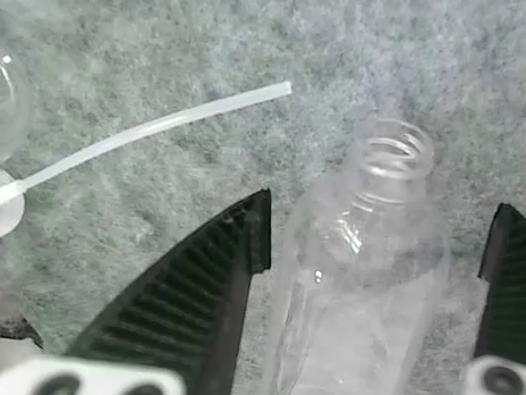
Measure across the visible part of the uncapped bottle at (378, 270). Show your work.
True span ≈ 5.0 cm
Edges: (286, 246), (442, 287)
Apparent span = √((442 − 286)² + (287 − 246)²) = 161 px
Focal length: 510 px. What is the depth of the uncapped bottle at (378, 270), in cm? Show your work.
Distance = focal length × true span ÷ apparent span = 510 × 5.0 ÷ 161 = 15.8 cm
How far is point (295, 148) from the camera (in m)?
0.143
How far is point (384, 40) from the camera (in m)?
0.128
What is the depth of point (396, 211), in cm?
14.8
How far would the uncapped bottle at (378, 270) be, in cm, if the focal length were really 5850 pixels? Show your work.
Distance = focal length × true span ÷ apparent span = 5850 × 5.0 ÷ 161 = 181.7 cm
